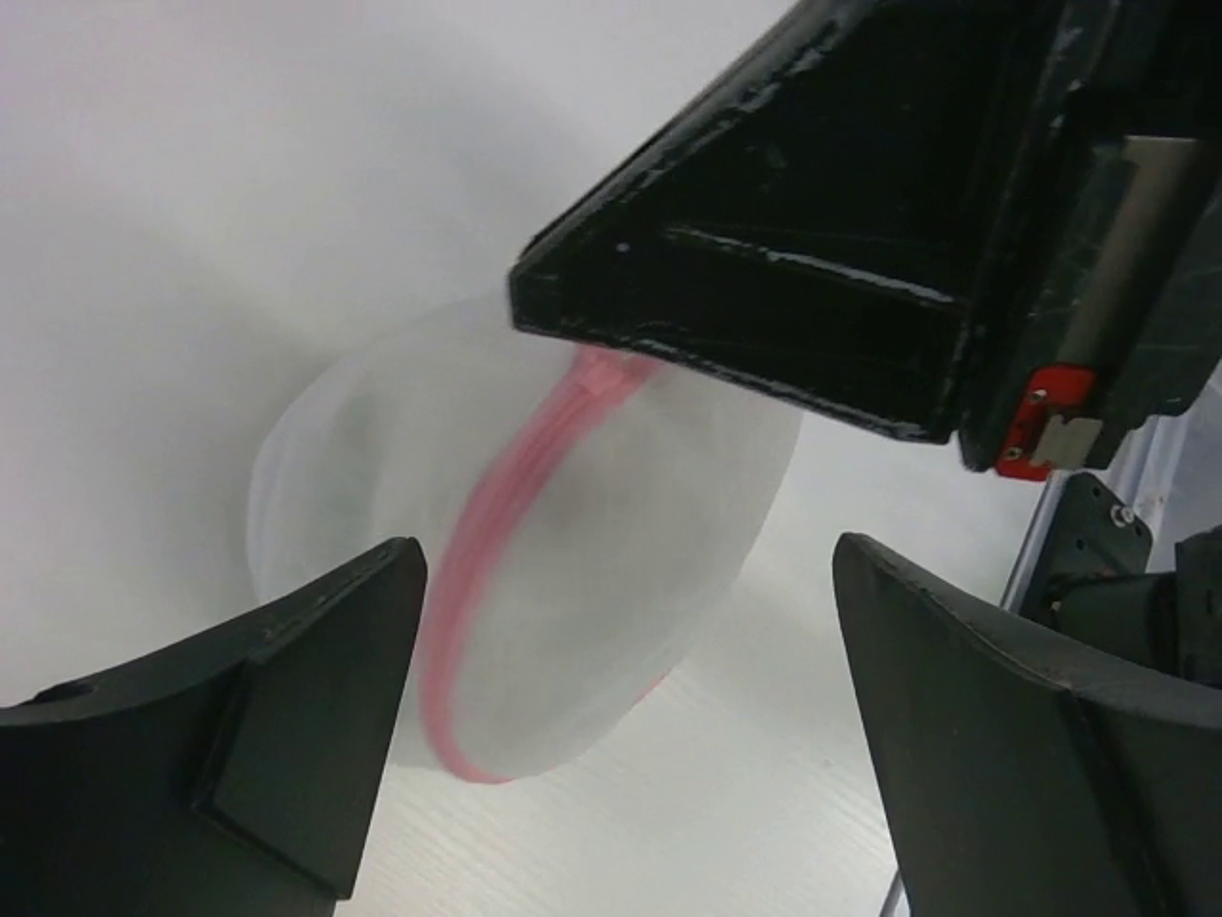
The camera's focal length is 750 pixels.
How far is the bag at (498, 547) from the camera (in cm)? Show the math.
Actual span ≈ 19.3 cm
Edges: (258, 457), (702, 623)
Span in the image = √((702 − 258)² + (623 − 457)²) = 474 px
Distance = focal length × actual span / span in the image = 750 × 19.3 / 474 = 30.5 cm
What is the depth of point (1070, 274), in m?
0.091
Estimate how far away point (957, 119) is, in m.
0.099
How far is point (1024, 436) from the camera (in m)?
0.106
